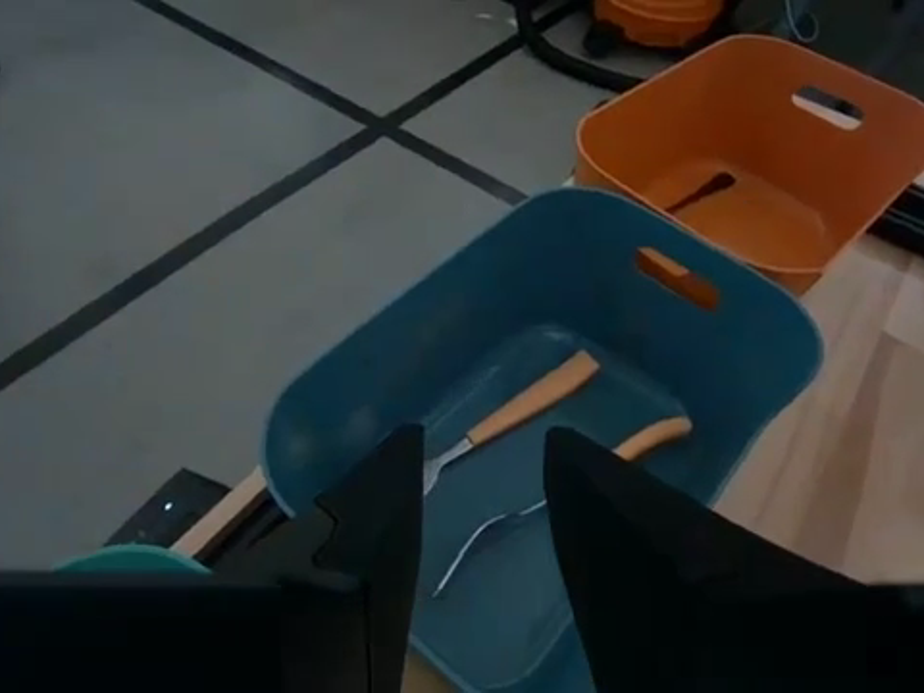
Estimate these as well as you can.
- left/right shift for the blue bin at pixel (697, 335) (m; count right as positive): 0.152
- fingers to the blue bin at pixel (697, 335) forward along the gripper's axis (m): 0.277
